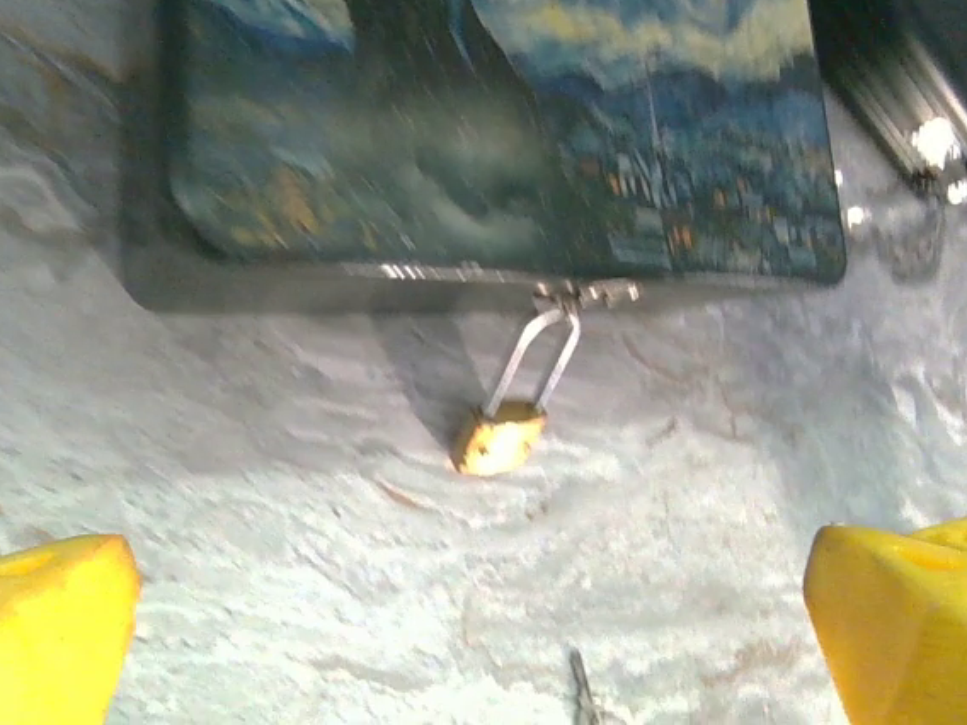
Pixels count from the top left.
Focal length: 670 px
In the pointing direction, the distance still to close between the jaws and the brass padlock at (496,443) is 12.5 centimeters.
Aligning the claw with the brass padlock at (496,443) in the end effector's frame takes 1.1 centimeters right and 7.0 centimeters down.
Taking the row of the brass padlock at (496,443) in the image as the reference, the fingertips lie below it.
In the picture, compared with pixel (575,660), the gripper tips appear higher.
